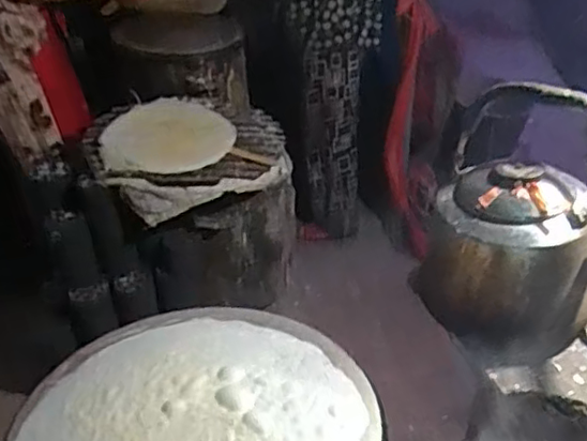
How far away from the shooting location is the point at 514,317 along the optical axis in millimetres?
742

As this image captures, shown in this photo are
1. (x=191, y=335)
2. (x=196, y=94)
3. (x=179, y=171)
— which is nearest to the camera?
(x=191, y=335)

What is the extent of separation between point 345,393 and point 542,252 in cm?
26.3

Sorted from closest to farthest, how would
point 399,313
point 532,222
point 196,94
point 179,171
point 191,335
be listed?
point 532,222 → point 191,335 → point 179,171 → point 399,313 → point 196,94

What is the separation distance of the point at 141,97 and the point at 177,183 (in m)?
0.54

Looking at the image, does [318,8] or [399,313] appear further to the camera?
[318,8]

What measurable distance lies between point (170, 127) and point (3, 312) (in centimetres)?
81.1

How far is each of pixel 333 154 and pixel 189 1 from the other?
719 millimetres

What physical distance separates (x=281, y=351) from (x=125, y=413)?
189 mm

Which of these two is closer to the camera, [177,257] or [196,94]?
[177,257]

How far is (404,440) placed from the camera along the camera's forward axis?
71.42 inches

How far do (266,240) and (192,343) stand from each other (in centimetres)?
102.7

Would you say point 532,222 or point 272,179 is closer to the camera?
point 532,222

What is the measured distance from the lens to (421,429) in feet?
5.93

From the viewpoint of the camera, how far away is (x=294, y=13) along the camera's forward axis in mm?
2211

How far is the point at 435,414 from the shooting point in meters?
1.80

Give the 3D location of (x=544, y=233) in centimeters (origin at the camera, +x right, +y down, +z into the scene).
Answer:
(27.1, 1.5, 71.5)

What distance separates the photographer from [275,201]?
71.98 inches

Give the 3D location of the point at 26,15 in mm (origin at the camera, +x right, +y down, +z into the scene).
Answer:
(-706, -541, 1891)

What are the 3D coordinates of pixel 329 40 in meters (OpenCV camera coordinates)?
(0.118, -0.565, 2.179)

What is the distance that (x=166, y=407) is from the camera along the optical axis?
703 millimetres

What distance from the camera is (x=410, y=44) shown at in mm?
2253

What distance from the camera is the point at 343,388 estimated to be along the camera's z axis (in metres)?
0.73
